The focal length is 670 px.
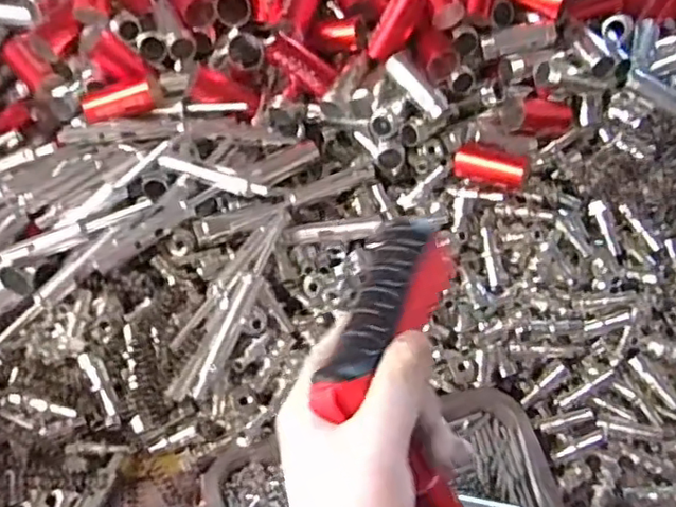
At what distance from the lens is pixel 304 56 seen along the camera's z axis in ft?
1.964

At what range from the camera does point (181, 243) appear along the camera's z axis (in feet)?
1.831

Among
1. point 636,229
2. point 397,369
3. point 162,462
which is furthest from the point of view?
point 636,229

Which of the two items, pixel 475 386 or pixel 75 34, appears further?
pixel 75 34

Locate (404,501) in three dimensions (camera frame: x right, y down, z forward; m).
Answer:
(0.029, 0.107, 0.280)

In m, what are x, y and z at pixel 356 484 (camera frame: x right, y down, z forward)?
(0.008, 0.099, 0.279)

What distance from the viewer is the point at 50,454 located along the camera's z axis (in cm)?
50.8

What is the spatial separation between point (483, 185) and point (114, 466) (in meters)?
0.381

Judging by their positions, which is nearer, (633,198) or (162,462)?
(162,462)

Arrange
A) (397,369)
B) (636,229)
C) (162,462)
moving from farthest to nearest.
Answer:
(636,229), (162,462), (397,369)

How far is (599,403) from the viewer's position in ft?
1.746

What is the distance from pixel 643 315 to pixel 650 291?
0.98 inches

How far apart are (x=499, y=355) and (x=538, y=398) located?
4.8 centimetres

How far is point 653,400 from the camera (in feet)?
1.740

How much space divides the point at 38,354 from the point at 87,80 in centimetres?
24.2

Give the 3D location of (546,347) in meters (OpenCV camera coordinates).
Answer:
(0.172, 0.078, 0.533)

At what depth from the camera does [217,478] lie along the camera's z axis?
0.497 metres

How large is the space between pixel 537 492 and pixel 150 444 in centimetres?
30.5

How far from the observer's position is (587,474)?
1.641 ft

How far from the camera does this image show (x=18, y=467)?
0.509 m

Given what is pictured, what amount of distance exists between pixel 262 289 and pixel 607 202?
1.023ft

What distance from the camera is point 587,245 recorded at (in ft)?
1.865
